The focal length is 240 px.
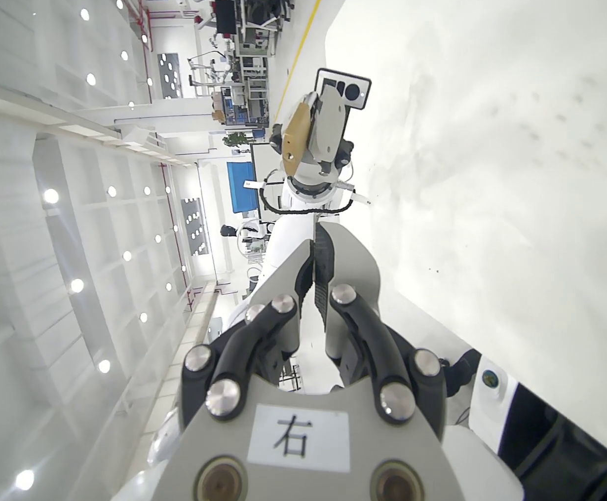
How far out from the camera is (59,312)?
282.3 cm

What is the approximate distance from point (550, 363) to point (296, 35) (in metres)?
4.156

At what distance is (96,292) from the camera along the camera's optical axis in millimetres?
3469

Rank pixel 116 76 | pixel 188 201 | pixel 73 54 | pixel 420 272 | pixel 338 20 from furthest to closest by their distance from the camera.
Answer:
1. pixel 188 201
2. pixel 116 76
3. pixel 73 54
4. pixel 338 20
5. pixel 420 272

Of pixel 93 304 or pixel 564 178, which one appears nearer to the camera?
pixel 564 178

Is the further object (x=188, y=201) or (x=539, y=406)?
(x=188, y=201)

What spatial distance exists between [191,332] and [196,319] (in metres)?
0.357

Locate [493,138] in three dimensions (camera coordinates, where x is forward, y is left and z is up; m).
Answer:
(0.229, -0.196, 0.115)

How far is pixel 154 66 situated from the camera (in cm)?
514.7

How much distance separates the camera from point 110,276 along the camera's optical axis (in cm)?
383.2

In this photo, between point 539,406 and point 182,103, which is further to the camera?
point 182,103

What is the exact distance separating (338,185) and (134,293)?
17.075 ft

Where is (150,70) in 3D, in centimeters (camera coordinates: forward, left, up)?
(515.1, 359.0, 424.4)

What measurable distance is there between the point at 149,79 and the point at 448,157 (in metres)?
7.324

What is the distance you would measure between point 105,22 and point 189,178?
3.355 meters

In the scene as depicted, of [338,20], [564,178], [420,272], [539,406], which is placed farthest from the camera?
[539,406]

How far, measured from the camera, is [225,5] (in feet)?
10.903

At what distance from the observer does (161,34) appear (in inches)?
195.63

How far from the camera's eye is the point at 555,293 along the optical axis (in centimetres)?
20.3

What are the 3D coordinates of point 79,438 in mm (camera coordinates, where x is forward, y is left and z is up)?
(2671, 2733, -2300)

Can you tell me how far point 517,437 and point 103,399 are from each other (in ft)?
15.084

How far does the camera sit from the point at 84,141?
347.4 cm

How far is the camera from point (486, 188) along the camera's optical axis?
0.249 meters
